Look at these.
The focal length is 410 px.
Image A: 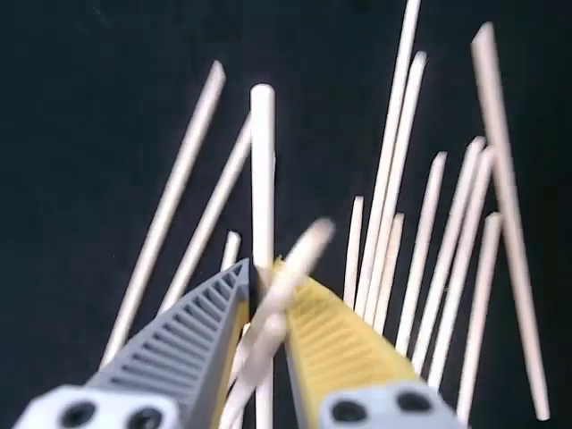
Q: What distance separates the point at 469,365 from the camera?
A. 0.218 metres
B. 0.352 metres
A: A. 0.218 metres
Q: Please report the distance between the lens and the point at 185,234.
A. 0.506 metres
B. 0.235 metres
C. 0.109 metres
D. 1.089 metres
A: B. 0.235 metres
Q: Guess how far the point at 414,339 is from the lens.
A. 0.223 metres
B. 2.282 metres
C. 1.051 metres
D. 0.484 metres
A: A. 0.223 metres
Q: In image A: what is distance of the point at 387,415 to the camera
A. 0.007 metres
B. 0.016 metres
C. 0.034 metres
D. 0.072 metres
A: D. 0.072 metres
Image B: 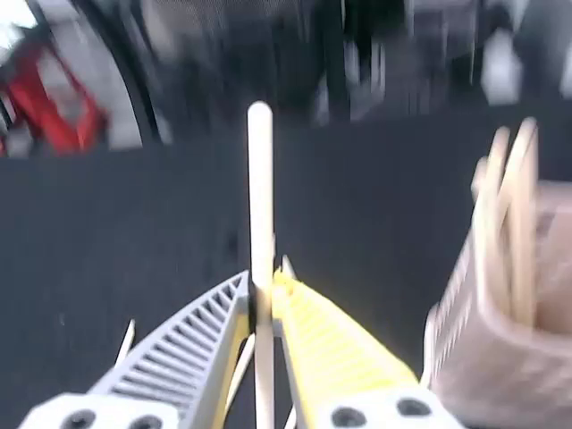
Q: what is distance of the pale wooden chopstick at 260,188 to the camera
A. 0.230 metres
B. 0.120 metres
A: B. 0.120 metres
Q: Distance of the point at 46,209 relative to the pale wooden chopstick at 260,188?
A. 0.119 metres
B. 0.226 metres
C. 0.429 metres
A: C. 0.429 metres
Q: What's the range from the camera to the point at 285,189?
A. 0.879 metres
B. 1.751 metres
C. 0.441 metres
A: C. 0.441 metres
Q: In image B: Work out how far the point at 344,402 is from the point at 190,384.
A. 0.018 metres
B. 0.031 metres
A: B. 0.031 metres
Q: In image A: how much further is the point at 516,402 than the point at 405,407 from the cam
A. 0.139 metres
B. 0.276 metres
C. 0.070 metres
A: A. 0.139 metres
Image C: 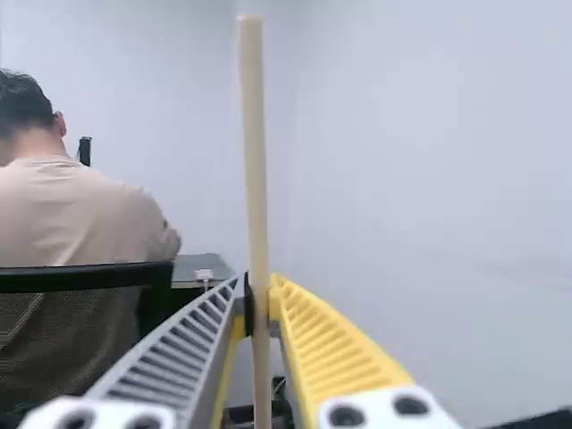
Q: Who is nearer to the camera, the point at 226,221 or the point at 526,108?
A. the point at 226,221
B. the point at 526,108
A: B. the point at 526,108
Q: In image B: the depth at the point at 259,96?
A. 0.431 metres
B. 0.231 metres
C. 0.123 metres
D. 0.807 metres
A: D. 0.807 metres
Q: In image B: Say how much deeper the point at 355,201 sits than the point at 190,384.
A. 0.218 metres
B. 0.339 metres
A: B. 0.339 metres
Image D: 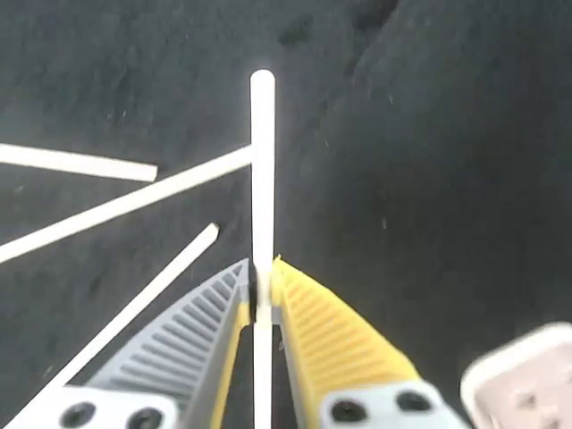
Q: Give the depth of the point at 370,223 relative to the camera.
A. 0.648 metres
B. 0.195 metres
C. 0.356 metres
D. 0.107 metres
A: B. 0.195 metres
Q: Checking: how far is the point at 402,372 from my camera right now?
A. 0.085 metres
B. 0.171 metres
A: A. 0.085 metres
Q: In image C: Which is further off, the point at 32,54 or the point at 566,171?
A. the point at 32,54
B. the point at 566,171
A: A. the point at 32,54
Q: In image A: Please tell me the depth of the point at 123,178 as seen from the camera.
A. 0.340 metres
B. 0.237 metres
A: B. 0.237 metres
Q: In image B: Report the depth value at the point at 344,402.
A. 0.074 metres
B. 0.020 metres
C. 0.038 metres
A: A. 0.074 metres
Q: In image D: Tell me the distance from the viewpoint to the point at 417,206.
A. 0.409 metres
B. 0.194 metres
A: B. 0.194 metres
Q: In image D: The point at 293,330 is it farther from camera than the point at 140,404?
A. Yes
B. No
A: A. Yes
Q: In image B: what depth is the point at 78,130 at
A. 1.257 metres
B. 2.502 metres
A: A. 1.257 metres
